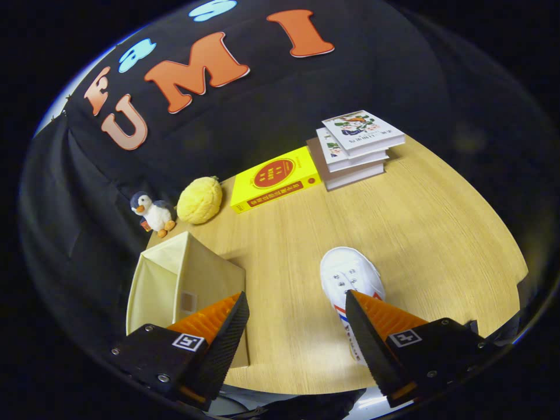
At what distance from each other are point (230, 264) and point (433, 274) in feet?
1.208

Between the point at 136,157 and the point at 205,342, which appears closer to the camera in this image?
the point at 205,342

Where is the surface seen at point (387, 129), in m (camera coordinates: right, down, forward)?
(0.261, -0.234, 0.383)

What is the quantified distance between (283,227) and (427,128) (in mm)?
825

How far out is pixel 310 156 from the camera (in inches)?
22.80

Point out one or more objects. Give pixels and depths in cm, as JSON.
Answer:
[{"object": "yellow book", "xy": [274, 178], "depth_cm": 54.5}, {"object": "white canvas shoe", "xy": [349, 277], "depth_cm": 24.6}, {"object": "yellow plush ball", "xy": [199, 200], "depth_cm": 55.5}, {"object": "toy penguin", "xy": [153, 213], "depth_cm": 65.8}, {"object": "cream fabric storage box", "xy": [180, 279], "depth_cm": 22.6}, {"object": "wooden table", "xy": [428, 234], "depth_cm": 27.0}]

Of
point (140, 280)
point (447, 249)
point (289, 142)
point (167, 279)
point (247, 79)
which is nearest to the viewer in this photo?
point (447, 249)

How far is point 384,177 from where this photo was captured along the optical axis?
423 millimetres

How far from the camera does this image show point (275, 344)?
25.2cm

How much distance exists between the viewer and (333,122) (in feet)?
1.748

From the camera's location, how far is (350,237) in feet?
1.138

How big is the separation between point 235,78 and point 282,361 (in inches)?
36.07

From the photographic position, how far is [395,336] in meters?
0.057

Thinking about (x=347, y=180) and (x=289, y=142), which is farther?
(x=289, y=142)

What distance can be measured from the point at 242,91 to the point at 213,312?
2.500 feet

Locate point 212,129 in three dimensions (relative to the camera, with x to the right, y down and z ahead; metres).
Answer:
(-0.285, -0.386, 0.700)

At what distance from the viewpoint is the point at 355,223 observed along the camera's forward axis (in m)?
0.364

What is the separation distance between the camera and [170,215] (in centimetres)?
71.1
